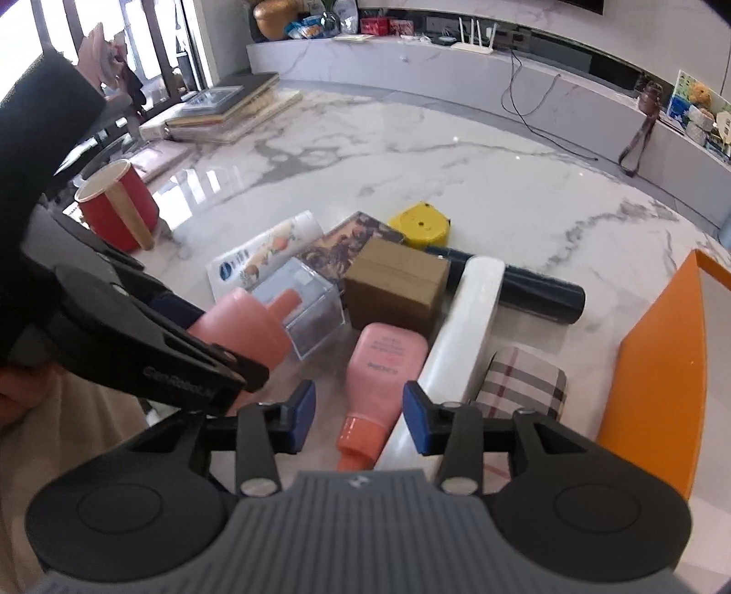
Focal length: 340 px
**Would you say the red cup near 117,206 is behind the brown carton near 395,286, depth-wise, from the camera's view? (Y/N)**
Y

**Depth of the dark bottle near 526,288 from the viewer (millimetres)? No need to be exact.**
230 mm

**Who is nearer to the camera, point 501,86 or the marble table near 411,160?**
The marble table near 411,160

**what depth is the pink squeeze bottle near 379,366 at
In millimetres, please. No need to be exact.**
190 mm

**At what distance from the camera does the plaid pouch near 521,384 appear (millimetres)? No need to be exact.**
196 mm

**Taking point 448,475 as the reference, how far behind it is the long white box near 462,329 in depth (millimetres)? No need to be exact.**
116 mm

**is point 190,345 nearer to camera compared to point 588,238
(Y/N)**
Y

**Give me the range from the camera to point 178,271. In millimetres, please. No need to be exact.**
307 mm

